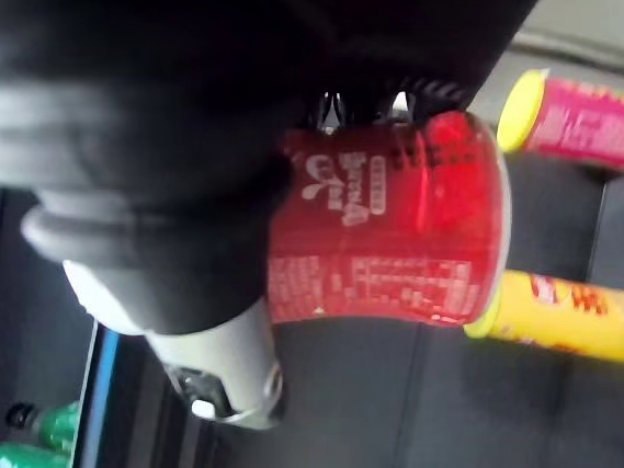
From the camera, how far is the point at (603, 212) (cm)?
43.1
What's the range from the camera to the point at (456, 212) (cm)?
8.0
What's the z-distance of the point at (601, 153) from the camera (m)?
0.272
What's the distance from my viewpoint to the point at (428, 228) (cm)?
8.0
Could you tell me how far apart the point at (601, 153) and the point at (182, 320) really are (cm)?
34.4
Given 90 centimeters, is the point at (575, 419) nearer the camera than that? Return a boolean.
true
